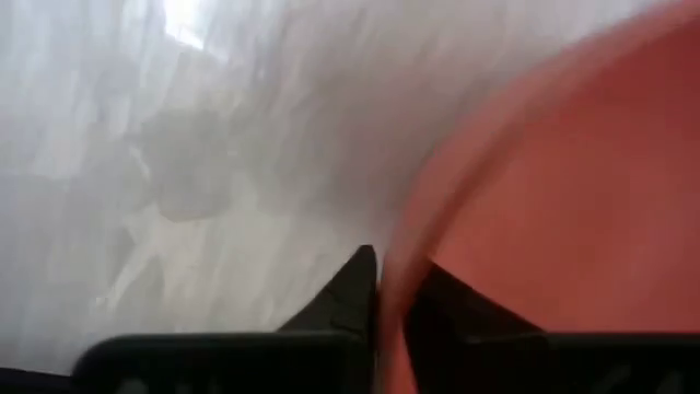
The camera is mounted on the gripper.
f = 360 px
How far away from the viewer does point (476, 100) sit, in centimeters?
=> approx. 14.1 cm
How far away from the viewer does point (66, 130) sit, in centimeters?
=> approx. 12.0 cm
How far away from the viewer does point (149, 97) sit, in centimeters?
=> approx. 12.0 cm
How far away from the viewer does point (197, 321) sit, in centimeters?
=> approx. 16.1 cm
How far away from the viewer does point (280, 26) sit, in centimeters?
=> approx. 11.8 cm
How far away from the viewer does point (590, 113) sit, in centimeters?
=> approx. 13.6 cm
